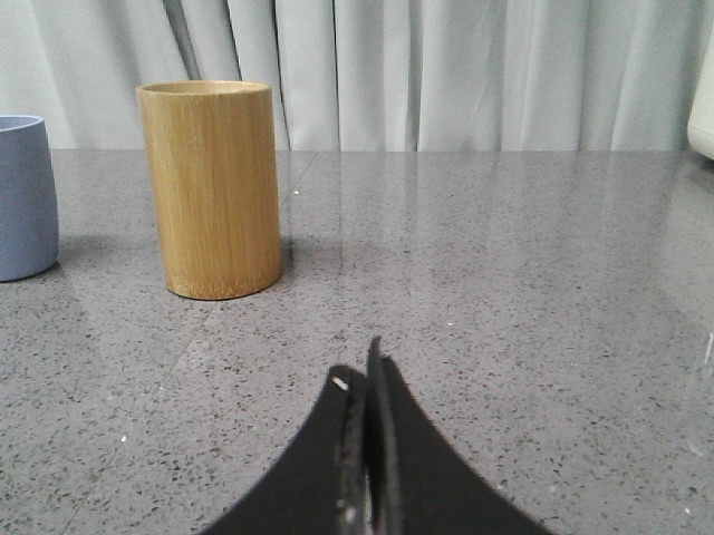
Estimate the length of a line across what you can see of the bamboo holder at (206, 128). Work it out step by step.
Physical size ~ 7.5 cm
Edge pixels: (153, 193), (276, 185)
Apparent size = sqrt((276 - 153)**2 + (193 - 185)**2) = 123 px
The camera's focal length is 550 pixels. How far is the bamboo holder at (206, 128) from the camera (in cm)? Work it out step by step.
Distance from the camera = focal length * physical size / apparent size = 550 * 7.5 / 123 = 33.5 cm
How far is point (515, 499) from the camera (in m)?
0.21
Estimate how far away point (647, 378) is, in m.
0.27
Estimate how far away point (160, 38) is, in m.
0.71
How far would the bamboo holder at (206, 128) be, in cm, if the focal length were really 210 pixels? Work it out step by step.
Distance from the camera = focal length * physical size / apparent size = 210 * 7.5 / 123 = 12.8 cm
